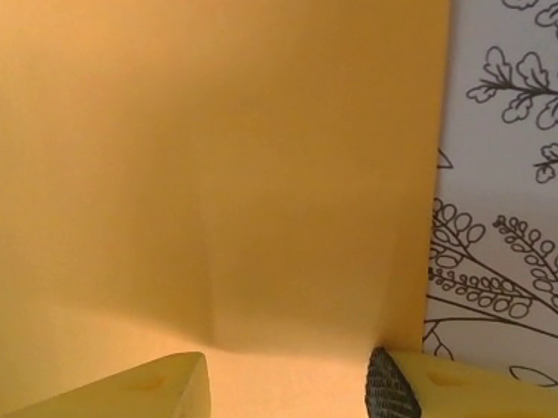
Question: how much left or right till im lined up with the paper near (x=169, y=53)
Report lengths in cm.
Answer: left 1.9

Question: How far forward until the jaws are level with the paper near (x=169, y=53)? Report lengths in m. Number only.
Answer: 0.013

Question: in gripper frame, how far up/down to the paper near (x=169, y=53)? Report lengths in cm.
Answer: up 5.0

